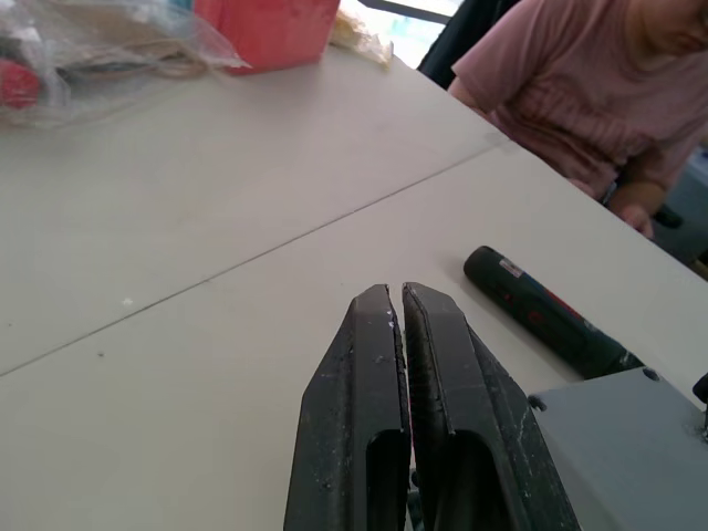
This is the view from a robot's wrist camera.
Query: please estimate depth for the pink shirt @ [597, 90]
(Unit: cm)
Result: 80.9
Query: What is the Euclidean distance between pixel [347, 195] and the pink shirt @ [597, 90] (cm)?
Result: 67.5
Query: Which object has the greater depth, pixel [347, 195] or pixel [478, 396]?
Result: pixel [347, 195]
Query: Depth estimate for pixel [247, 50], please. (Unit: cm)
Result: 43.2
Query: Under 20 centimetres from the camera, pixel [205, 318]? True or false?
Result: False.
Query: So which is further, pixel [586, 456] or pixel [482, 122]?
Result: pixel [482, 122]
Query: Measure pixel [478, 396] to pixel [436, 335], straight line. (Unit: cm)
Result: 1.3
